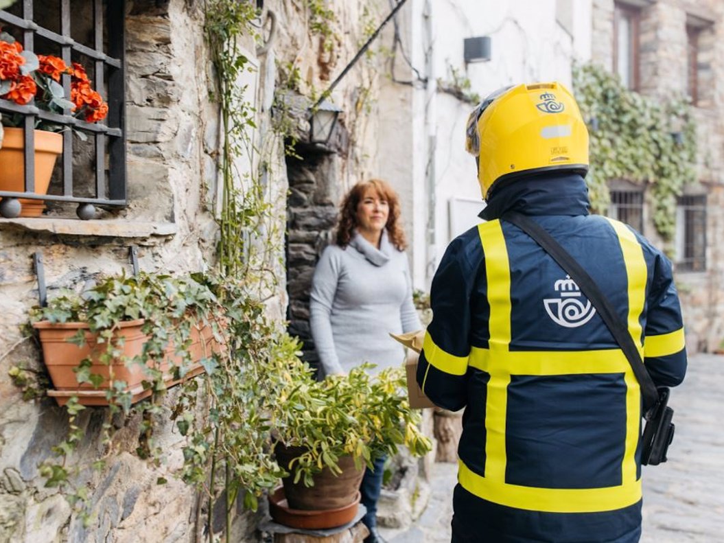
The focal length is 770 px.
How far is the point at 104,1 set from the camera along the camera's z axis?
235 centimetres

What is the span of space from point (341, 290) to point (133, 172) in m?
1.38

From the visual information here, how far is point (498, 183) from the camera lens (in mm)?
1972

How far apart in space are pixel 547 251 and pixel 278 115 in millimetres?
1822

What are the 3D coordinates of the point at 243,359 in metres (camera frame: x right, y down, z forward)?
(-0.37, 0.28, 2.44)

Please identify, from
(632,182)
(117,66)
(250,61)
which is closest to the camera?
(117,66)

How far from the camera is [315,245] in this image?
165 inches

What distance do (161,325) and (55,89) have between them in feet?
2.18

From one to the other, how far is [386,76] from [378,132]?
13.7 inches

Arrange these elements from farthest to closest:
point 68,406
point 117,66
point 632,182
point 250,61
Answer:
1. point 632,182
2. point 250,61
3. point 117,66
4. point 68,406

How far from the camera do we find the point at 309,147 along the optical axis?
3.94 metres

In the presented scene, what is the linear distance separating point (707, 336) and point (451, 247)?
1057cm

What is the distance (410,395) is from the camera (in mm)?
2179

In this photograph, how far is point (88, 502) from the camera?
2000 mm

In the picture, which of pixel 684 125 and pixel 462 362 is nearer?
pixel 462 362

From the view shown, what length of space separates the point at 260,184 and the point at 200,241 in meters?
0.52

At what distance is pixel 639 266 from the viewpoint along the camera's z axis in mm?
1878

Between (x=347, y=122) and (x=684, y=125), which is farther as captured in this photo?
(x=684, y=125)

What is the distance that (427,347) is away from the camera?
1.98 meters

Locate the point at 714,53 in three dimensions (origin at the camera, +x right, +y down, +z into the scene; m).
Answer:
(5.13, -3.17, 11.12)

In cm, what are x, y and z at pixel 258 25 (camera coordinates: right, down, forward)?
(-41, -98, 307)

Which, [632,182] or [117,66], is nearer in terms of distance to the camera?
[117,66]

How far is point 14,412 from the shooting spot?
1729 mm
